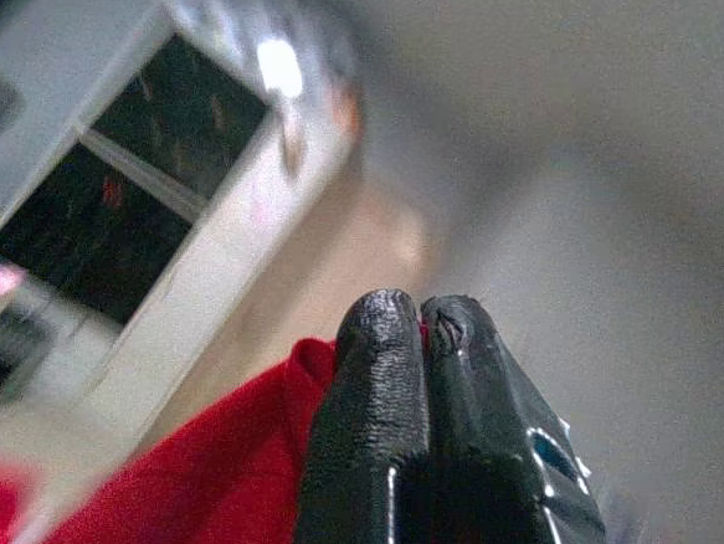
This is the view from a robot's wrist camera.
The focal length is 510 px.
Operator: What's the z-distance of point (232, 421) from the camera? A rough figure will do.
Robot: Around 10cm
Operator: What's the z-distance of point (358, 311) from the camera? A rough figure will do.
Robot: Around 8cm
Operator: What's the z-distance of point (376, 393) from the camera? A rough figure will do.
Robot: Around 6cm
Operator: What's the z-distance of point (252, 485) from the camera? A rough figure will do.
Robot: Around 9cm
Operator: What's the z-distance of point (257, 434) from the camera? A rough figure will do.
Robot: Around 10cm
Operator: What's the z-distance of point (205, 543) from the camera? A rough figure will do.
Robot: Around 9cm
